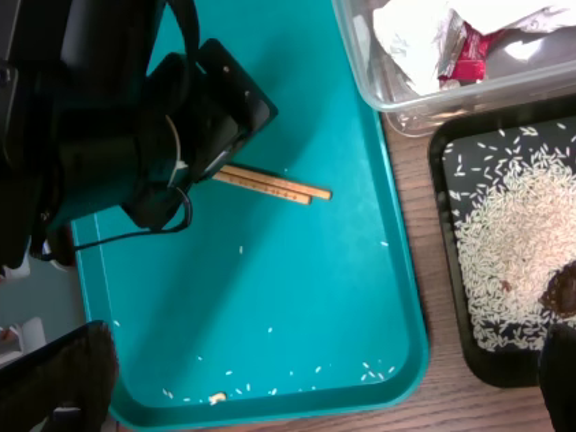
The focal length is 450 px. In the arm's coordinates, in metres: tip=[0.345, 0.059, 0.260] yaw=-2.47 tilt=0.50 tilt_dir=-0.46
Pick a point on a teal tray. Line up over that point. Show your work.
Teal tray: pixel (267, 295)
Where the gripper would land: (403, 237)
Offset right in the picture ≈ -0.117 m
Offset up in the picture ≈ -0.055 m
Picture right, in the arm's axes = (cos(yaw), sin(yaw)) = (cos(-2.47), sin(-2.47)) = (-0.783, -0.622)
Picture up, in the arm's axes = (-sin(yaw), cos(yaw)) = (0.622, -0.783)
Move = offset right × picture right + offset up × picture up = -0.117 × (-0.783, -0.622) + (-0.055) × (0.622, -0.783) = (0.057, 0.116) m
New position = tip + move = (0.345, 0.059) + (0.057, 0.116) = (0.402, 0.175) m
Length of the move = √(0.057² + 0.116²) = 0.129 m
Lined up before moving (within 0.02 m)? 0.129 ≥ 0.02, so no
